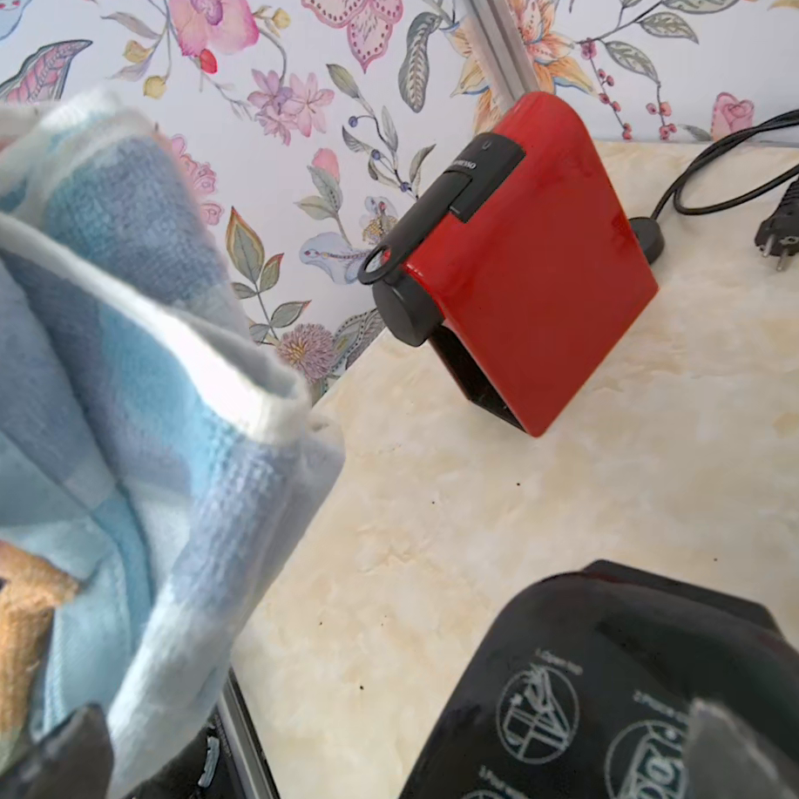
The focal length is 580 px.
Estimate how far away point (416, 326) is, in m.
0.45
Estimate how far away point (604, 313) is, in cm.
51.6
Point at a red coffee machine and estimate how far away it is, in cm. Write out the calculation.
Position in the image: (531, 273)
Opposite edges: (437, 179), (615, 344)
Size in pixels = √((615 − 437)² + (344 − 179)²) = 243 px
Real size ≈ 21.2 cm
Distance = focal length × real size / size in pixels = 580 × 21.2 / 243 = 50.6 cm
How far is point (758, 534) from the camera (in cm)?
37.5
